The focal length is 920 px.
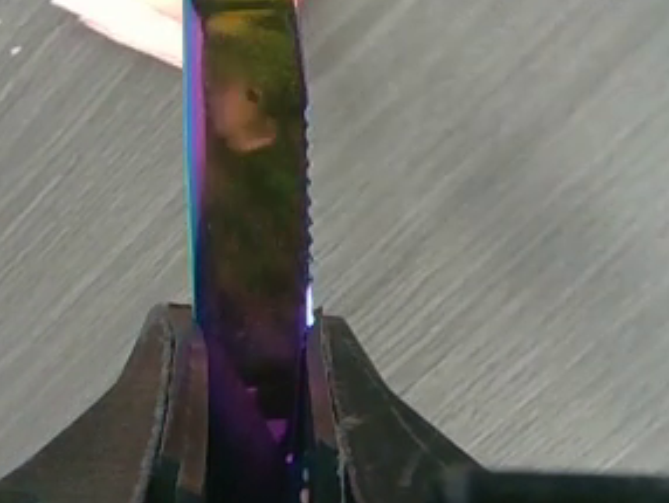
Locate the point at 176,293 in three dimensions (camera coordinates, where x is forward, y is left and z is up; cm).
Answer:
(31.8, 5.5, -1.5)

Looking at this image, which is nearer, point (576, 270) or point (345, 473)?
point (345, 473)

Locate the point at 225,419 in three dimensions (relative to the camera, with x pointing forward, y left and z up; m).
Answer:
(0.131, 0.016, -0.024)

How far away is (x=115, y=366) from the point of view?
325 millimetres

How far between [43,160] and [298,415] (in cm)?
23.0

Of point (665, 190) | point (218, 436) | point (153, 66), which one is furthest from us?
point (153, 66)

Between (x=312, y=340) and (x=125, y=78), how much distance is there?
0.722ft

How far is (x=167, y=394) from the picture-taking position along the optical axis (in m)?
0.104

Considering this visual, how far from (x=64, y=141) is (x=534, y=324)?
0.576ft

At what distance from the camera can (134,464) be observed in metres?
0.083

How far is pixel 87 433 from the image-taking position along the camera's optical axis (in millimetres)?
93

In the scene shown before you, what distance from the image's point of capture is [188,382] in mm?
109

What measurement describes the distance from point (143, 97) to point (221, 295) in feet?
0.658

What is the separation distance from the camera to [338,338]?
5.02 inches

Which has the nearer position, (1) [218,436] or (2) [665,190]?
(1) [218,436]

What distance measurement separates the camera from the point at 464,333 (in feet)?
0.959

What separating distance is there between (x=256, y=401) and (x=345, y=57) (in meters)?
0.187

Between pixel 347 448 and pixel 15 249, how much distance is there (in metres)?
0.274

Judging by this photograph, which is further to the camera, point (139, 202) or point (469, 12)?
point (139, 202)

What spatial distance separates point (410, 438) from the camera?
0.091m

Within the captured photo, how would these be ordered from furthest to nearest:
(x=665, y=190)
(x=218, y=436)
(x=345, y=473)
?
(x=665, y=190) → (x=218, y=436) → (x=345, y=473)

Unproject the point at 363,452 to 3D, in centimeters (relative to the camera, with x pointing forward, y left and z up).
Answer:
(8.7, -0.3, -1.9)

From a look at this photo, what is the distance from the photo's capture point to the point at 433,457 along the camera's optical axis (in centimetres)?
8.8
